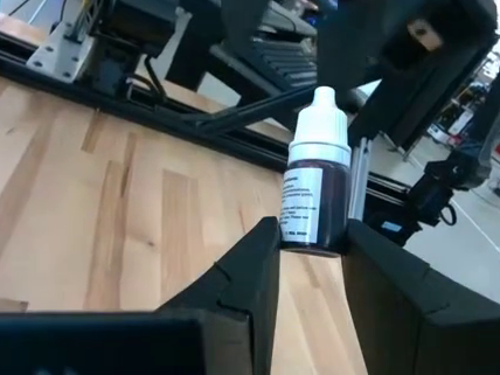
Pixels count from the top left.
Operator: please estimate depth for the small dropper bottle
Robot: The range from the camera to the small dropper bottle is 10 centimetres.
